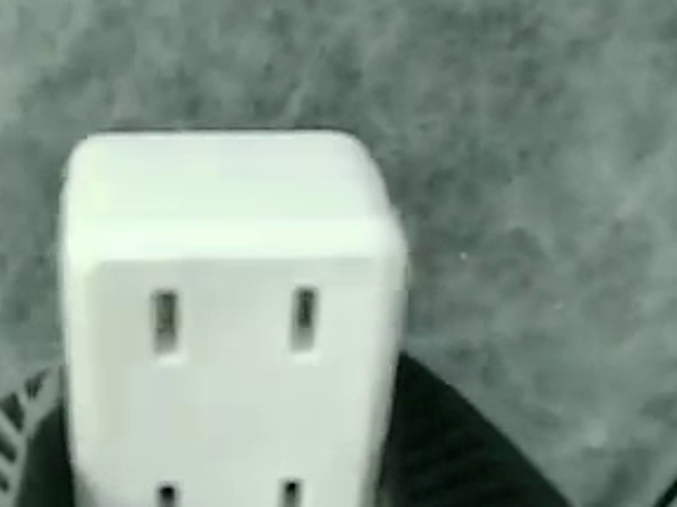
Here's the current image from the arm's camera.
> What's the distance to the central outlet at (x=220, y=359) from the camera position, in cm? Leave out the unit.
10
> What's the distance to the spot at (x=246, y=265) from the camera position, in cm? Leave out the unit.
9
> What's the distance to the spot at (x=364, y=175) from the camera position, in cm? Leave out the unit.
10
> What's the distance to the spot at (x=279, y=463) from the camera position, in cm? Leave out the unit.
10
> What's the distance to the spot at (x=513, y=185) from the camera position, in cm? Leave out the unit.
13
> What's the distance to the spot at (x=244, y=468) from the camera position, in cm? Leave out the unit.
10
